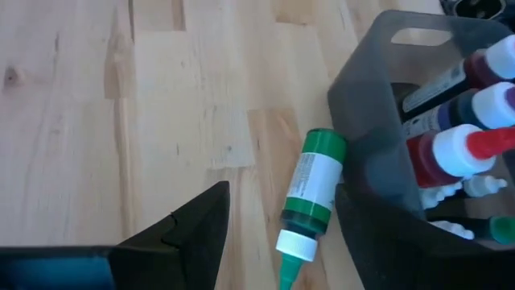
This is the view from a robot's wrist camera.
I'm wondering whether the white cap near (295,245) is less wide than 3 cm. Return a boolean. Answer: True
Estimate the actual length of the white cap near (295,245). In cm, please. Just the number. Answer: 2.7
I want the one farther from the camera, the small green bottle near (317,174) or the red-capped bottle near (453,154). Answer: small green bottle
